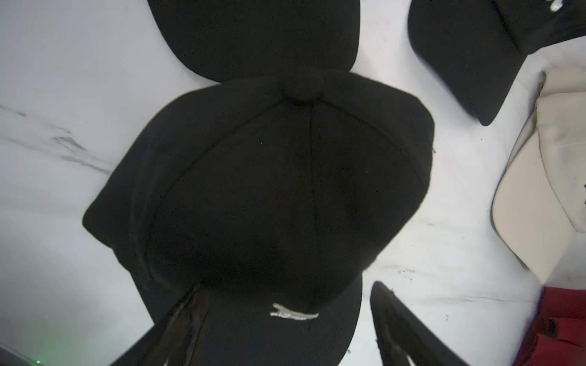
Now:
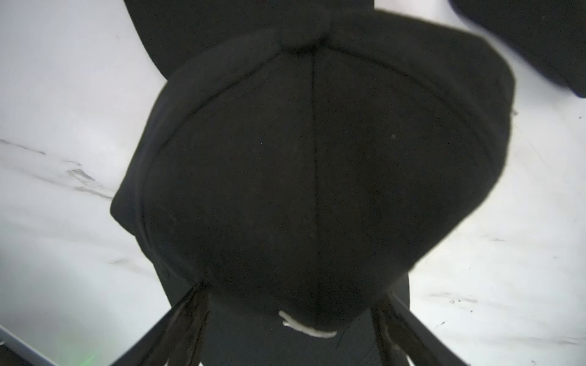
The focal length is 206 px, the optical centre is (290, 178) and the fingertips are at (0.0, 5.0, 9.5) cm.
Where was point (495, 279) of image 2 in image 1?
[427, 254]
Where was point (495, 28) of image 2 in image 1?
[435, 64]
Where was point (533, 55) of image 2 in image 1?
[457, 90]
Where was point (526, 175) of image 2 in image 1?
[449, 177]
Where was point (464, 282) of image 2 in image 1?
[407, 257]
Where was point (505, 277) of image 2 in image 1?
[433, 252]
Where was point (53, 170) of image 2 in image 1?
[36, 135]
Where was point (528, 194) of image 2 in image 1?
[450, 191]
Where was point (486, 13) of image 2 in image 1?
[431, 53]
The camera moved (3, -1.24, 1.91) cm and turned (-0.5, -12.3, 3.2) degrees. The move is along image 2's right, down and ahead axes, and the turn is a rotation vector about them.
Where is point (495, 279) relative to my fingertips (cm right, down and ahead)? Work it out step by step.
In image 1: (427, 254)
Lens distortion: small
Without the rotation = (427, 254) rotated by (0.5, 12.3, -3.2) degrees = (507, 256)
Disparity in y = 256 - 279 = -23 px
Pixels from centre = 256 - 178 = 78 px
Depth = (focal length · move down - pixels from centre · move ahead) / disparity = (206 · (-1.24) - 78 · 1.91) / (-23) = (-255.44 - 148.98) / (-23) = -404.42 / (-23) = 17.6 cm
Right of the camera ≈ 17.6 cm
Down from the camera ≈ 8.2 cm
Offset = (right, down, depth) - fingertips = (17.6, 8.2, 17.6) - (0.0, 5.0, 9.5) = (17.6, 3.2, 8.1) cm
Between the fingers? no
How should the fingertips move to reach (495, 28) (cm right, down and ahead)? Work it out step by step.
In image 1: (435, 64)
Lens distortion: small, but non-square pixels can throw off triangulation
Estimated depth ≈ 14.1 cm
Right of the camera ≈ 14.1 cm
Down from the camera ≈ -9.6 cm
Offset = (right, down, depth) - fingertips = (14.1, -9.6, 14.1) - (0.0, 5.0, 9.5) = (14.1, -14.6, 4.6) cm
Between the fingers? no
